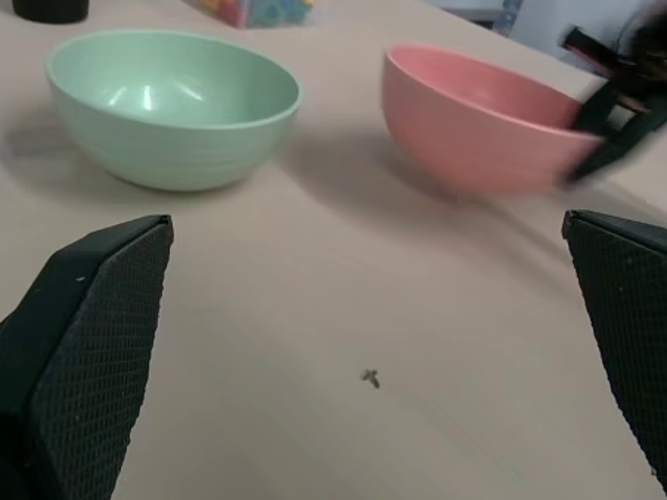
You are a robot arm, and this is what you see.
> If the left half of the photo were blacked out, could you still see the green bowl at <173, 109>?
no
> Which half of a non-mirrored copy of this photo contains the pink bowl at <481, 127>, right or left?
right
